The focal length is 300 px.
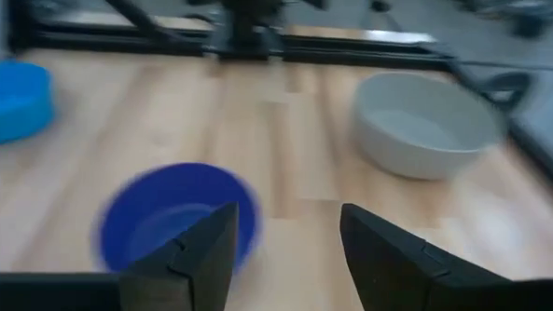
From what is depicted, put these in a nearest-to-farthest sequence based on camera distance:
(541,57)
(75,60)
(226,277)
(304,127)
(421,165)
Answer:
(226,277), (421,165), (304,127), (75,60), (541,57)

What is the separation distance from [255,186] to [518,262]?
252 millimetres

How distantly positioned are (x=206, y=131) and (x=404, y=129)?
0.256m

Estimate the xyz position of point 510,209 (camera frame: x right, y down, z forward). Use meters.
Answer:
(0.245, 0.056, 0.322)

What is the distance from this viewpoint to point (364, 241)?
0.284ft

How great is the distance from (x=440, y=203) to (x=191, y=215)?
25.3cm

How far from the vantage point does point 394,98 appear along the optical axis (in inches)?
16.24

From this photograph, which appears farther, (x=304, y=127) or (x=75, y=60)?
(x=75, y=60)

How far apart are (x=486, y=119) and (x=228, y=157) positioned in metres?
0.295

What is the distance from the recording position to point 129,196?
0.242m

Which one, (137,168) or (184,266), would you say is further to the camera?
(137,168)

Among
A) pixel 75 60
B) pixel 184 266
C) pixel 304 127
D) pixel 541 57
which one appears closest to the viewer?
pixel 184 266

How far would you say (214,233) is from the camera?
7.7cm

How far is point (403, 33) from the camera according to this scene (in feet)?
2.265

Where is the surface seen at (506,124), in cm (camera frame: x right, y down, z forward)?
(31.2, -4.2, 42.0)

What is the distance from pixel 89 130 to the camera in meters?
0.359

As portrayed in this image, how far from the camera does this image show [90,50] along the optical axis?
20.03 inches

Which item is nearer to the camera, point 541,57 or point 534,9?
point 541,57

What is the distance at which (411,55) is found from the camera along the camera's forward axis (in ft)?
1.822

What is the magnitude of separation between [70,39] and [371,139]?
0.518 meters

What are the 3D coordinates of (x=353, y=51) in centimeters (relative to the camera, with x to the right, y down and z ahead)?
(13.9, -18.7, 55.4)

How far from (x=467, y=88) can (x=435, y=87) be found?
14.9 cm

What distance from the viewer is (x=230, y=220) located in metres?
0.088
